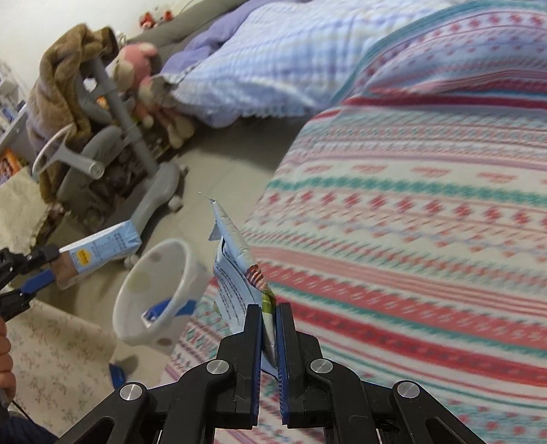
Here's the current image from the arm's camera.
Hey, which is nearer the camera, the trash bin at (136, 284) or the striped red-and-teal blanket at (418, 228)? the striped red-and-teal blanket
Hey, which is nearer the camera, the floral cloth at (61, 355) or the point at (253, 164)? the floral cloth at (61, 355)
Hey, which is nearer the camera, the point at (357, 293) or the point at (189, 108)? the point at (357, 293)
